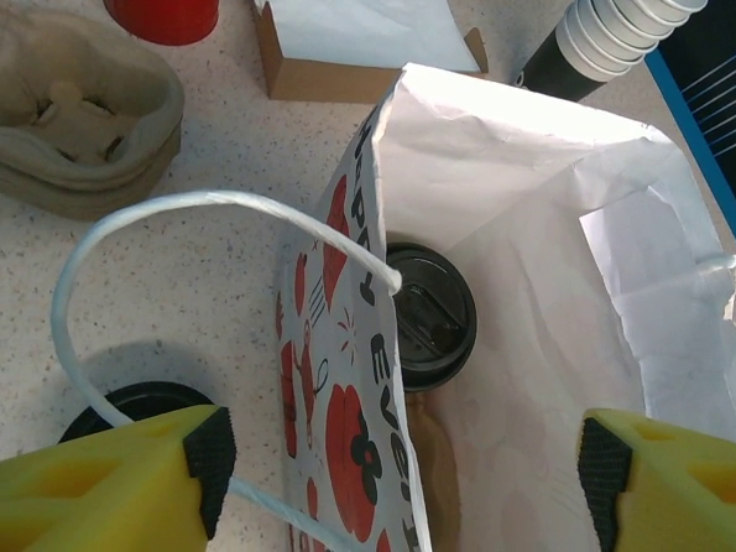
Which way and how far, on each of its three axes, should the hand travel to reach the pulp cup carrier at <81, 131> in cm?
left 20.7 / up 0.4 / forward 23.6
